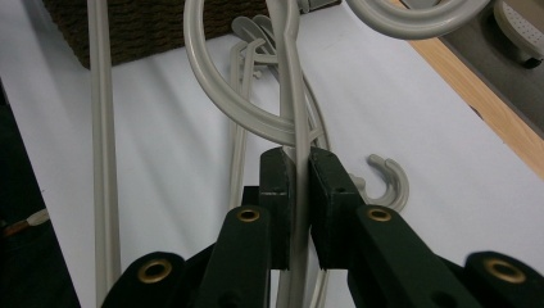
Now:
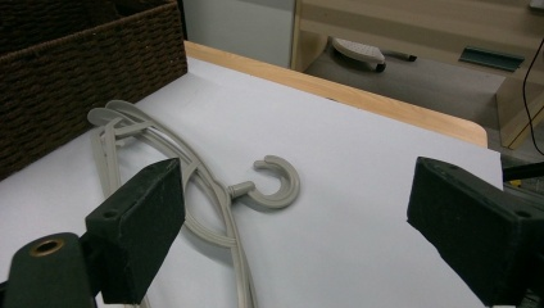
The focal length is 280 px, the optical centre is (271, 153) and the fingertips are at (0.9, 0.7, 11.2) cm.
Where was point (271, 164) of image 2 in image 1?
[387, 167]
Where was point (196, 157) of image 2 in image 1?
[322, 125]
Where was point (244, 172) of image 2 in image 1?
[356, 160]
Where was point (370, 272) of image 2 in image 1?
out of view
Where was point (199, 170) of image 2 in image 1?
[319, 140]
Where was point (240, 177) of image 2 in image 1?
[351, 164]
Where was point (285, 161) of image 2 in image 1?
[403, 172]
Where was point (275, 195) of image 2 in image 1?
[377, 201]
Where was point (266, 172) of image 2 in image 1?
[377, 171]
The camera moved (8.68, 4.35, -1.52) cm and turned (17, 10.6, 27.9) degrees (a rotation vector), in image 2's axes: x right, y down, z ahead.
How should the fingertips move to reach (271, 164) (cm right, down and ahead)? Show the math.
Same point in image 1: (387, 167)
Lens distortion: small
Without the rotation = (387, 167) rotated by (-17, -10.6, -27.9) degrees = (347, 204)
Disparity in x = 347 − 271 = 76 px
Pixels from centre = 347 − 271 = 76 px
Depth = (focal length × move right − pixels from centre × move ahead) ÷ disparity = (280 × 8.68 − 76 × (-1.52)) ÷ 76 = (2430.4 − (-115.52)) ÷ 76 = 2545.92 ÷ 76 = 33.5 cm
Right of the camera = (x − centre x) × depth ÷ focal length = (271 − 271) × 33.5 ÷ 280 = 0.0 cm
Down from the camera = (y − centre y) × depth ÷ focal length = (164 − 153) × 33.5 ÷ 280 = 1.3 cm
Offset = (right, down, depth) − fingertips = (0.0, 1.3, 33.5) − (0.9, 0.7, 11.2) = (-0.9, 0.6, 22.3) cm
Between the fingers? no
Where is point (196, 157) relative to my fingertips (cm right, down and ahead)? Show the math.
Same point in image 1: (322, 125)
Lens distortion: small
Without the rotation = (322, 125) rotated by (-17, -10.6, -27.9) degrees = (273, 197)
Disparity in x = 273 − 196 = 77 px
Pixels from centre = 273 − 271 = 2 px
Depth = (focal length × move right − pixels from centre × move ahead) ÷ disparity = (280 × 8.68 − 2 × (-1.52)) ÷ 77 = (2430.4 − (-3.04)) ÷ 77 = 2433.44 ÷ 77 = 31.6 cm
Right of the camera = (x − centre x) × depth ÷ focal length = (196 − 271) × 31.6 ÷ 280 = -8.5 cm
Down from the camera = (y − centre y) × depth ÷ focal length = (157 − 153) × 31.6 ÷ 280 = 0.5 cm
Offset = (right, down, depth) − fingertips = (-8.5, 0.5, 31.6) − (0.9, 0.7, 11.2) = (-9.4, -0.2, 20.4) cm
Between the fingers? no
